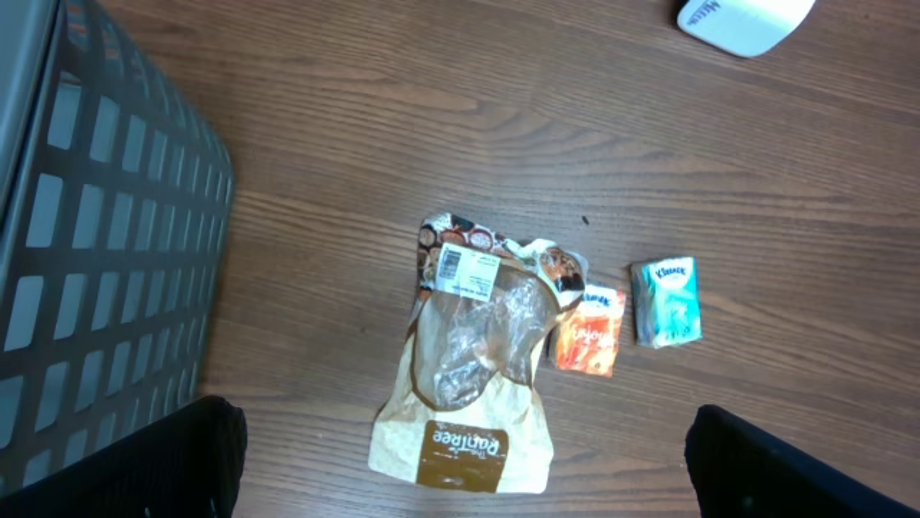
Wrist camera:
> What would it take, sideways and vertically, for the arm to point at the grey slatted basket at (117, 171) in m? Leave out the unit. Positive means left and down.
+0.154, -0.017
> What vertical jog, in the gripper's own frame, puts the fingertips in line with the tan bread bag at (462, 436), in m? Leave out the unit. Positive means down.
+0.219
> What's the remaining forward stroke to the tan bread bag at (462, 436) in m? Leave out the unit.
0.203
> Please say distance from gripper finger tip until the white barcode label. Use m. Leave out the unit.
0.285
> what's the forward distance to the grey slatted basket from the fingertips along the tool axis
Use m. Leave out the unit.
0.132
